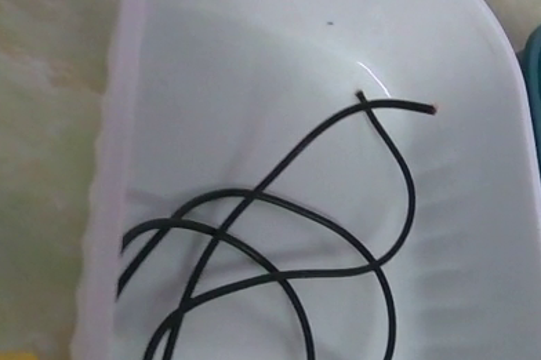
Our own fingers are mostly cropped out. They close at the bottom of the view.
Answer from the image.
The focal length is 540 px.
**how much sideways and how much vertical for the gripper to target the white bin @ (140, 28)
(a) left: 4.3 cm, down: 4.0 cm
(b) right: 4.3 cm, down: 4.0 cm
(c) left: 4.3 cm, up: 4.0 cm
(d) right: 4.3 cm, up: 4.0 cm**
c

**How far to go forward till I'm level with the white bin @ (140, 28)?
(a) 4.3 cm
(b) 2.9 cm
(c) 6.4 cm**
c

